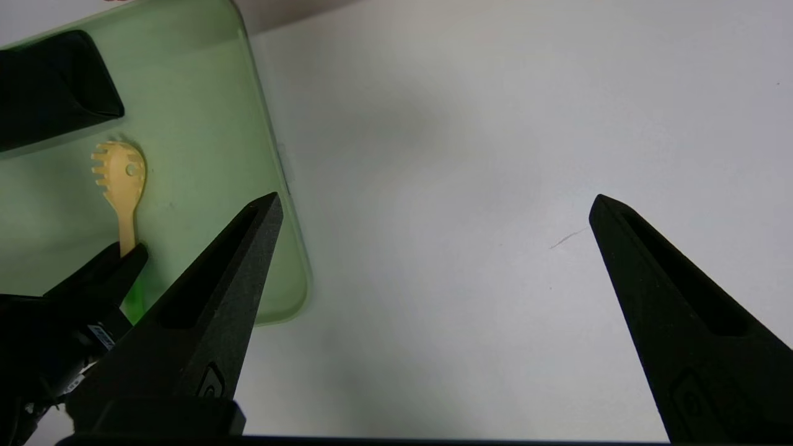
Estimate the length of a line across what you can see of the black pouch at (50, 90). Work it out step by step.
Physical size ≈ 7.2 cm
Opposite edges: (36, 41), (63, 134)
Size in pixels = √((63 - 36)² + (134 - 41)²) = 97 px
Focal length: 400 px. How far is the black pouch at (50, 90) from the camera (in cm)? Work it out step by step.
Distance from the camera = focal length × physical size / size in pixels = 400 × 7.2 / 97 = 29.7 cm
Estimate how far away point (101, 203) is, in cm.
34.7
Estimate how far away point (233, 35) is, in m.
0.30
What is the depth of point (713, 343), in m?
0.07
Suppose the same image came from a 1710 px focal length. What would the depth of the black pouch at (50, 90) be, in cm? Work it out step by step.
Distance from the camera = focal length × physical size / size in pixels = 1710 × 7.2 / 97 = 126.9 cm
